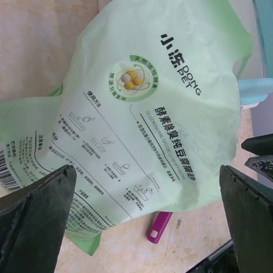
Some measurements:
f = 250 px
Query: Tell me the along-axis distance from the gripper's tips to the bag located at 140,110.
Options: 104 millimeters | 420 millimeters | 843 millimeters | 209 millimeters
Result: 104 millimeters
